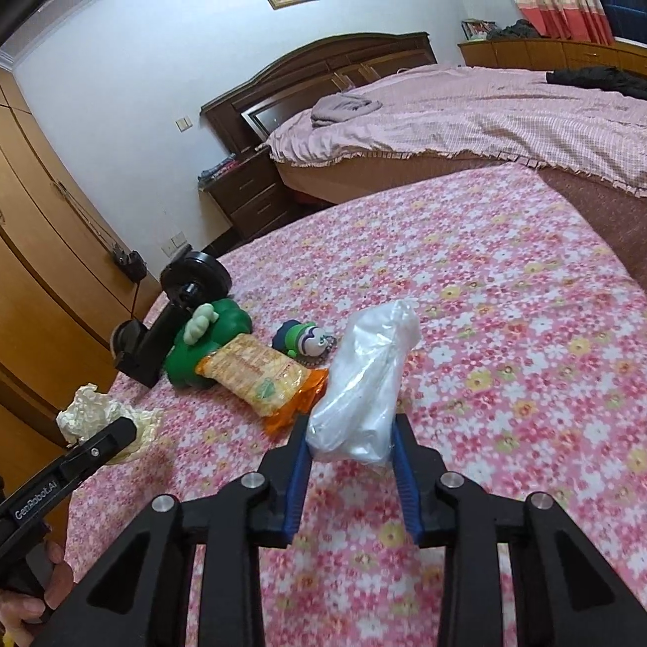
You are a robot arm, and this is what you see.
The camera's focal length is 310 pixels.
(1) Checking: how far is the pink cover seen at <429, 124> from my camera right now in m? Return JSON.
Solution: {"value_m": 0.685}
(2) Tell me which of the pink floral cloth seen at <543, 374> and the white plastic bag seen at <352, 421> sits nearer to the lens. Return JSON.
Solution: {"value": "white plastic bag"}
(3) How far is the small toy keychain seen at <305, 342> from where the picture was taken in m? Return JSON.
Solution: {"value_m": 0.194}
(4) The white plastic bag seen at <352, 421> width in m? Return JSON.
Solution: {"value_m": 0.028}
